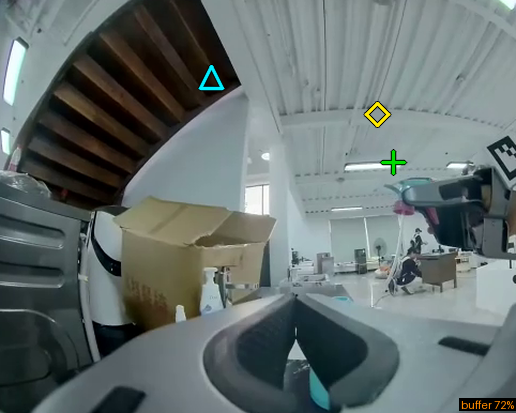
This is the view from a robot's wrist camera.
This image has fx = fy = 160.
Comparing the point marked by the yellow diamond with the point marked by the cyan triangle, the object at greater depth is the point marked by the yellow diamond.
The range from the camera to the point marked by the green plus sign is 2.2m.
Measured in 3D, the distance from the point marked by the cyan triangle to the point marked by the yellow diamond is 2.0m.
